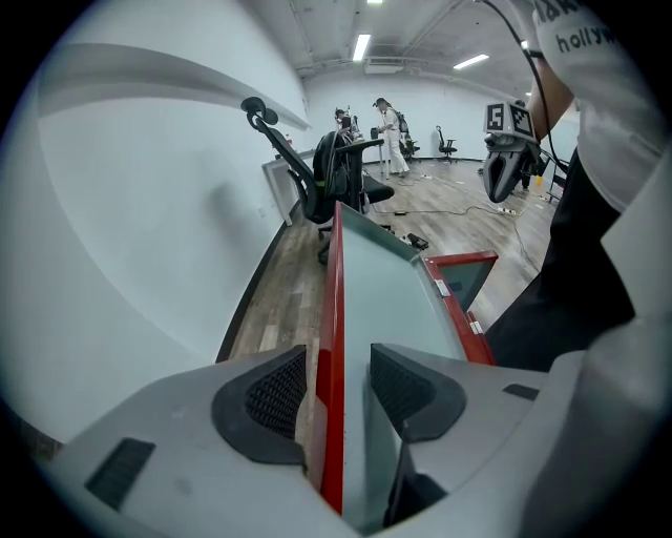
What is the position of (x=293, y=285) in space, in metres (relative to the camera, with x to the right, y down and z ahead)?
(-0.326, 0.118, 1.071)

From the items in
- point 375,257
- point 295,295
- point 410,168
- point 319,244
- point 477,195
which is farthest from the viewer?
point 410,168

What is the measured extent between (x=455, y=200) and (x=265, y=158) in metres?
2.35

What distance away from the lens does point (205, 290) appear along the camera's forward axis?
668 millimetres

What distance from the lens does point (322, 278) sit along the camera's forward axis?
107.1 cm

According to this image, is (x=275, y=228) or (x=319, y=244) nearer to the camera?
(x=319, y=244)

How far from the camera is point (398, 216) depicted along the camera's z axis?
1559 mm

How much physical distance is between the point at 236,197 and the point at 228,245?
0.39 metres

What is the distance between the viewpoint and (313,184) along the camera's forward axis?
32.17 inches

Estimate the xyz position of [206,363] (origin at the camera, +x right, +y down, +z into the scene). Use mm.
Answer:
(-652, 461, 565)

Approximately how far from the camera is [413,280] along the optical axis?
223 millimetres

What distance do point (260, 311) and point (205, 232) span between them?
0.57m

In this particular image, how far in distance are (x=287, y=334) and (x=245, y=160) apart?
4.628 feet

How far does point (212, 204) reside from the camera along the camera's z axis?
757 millimetres

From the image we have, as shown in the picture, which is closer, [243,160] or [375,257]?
[375,257]

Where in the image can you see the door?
[391, 301]

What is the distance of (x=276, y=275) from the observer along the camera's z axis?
1.18 m

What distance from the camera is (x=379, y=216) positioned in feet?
5.32
